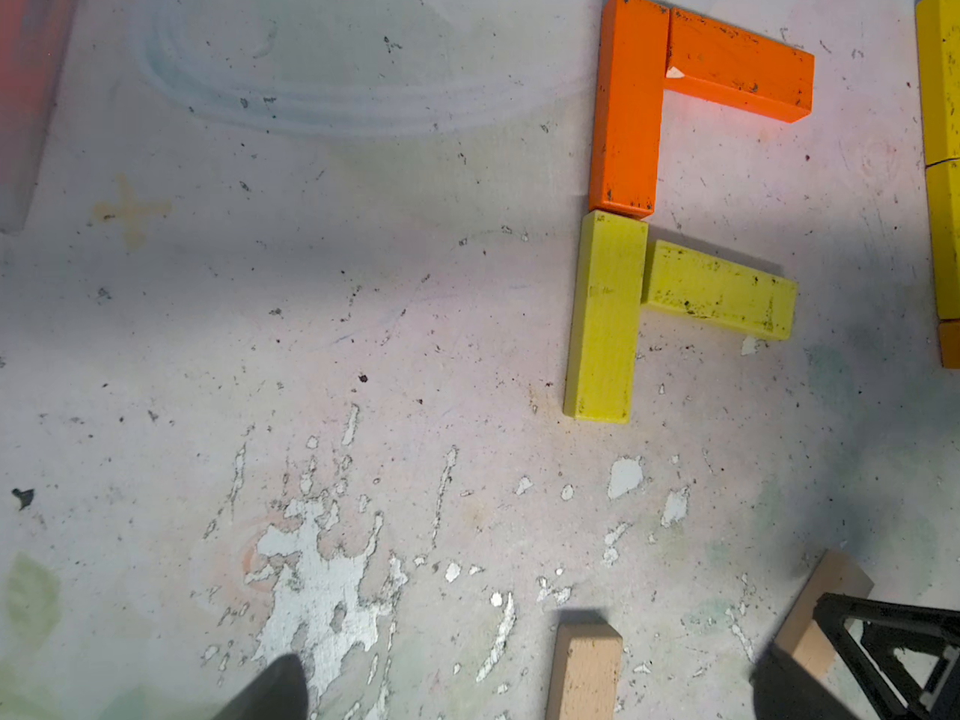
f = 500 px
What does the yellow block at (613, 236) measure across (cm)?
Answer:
3.2 centimeters.
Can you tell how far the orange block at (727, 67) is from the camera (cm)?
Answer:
24.8 centimeters.
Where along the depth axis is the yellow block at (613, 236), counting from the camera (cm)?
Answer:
23.1 centimeters.
